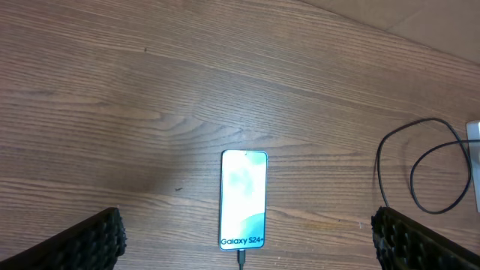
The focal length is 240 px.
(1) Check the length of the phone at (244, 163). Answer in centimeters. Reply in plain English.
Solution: I'd put the phone at (244, 163) at 16 cm.
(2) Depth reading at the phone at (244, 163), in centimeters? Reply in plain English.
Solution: It's 39 cm away.
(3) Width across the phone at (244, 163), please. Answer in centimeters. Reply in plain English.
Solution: Approximately 7 cm.
